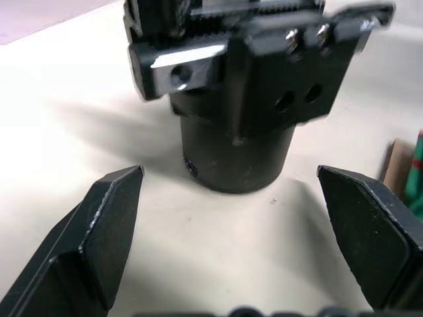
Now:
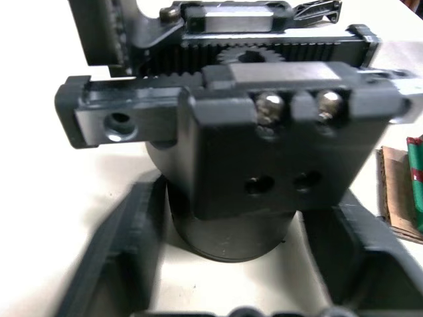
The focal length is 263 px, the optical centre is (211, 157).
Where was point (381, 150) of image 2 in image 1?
[393, 144]
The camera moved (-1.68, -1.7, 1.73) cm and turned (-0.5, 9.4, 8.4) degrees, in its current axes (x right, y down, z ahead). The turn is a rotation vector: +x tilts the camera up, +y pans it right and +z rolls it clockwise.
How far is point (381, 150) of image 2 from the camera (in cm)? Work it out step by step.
Same point in image 1: (393, 144)
Lens distortion: small
Corrected for the turn = (393, 144) rotated by (0.5, -9.4, -8.4) degrees = (332, 122)
Disparity in x = 332 - 381 = -49 px
Pixels from centre = 332 - 211 = 121 px
Depth = (focal length * move right - pixels from centre * move ahead) / disparity = (263 * (-1.68) - 121 * 1.73) / (-49) = (-441.84 - 209.33) / (-49) = -651.17 / (-49) = 13.3 cm
